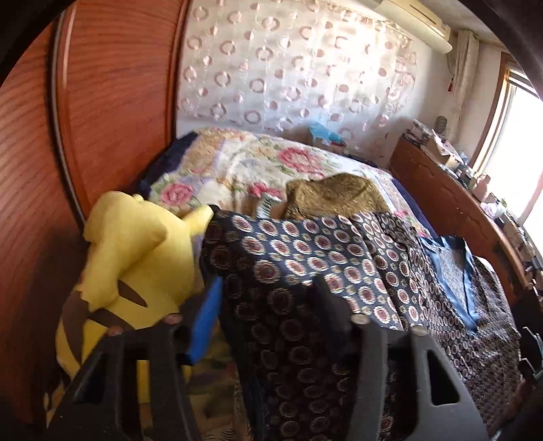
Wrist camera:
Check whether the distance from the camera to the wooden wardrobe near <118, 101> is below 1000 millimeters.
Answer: yes
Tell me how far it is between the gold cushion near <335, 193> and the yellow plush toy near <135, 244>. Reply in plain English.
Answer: 276 millimeters or so.
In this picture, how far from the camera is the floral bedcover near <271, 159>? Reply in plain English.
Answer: I'd estimate 973 millimeters.
